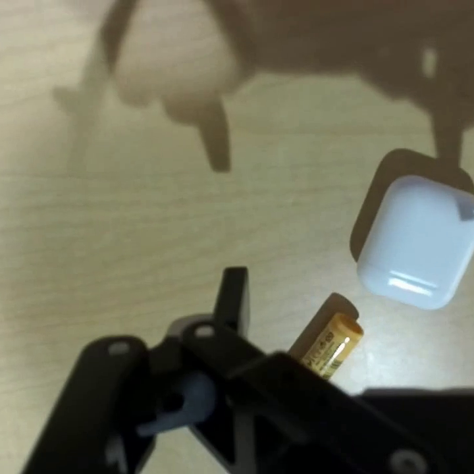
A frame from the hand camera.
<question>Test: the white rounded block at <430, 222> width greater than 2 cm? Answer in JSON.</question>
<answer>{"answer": true}</answer>
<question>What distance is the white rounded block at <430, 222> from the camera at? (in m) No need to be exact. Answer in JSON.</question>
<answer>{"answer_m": 0.20}</answer>
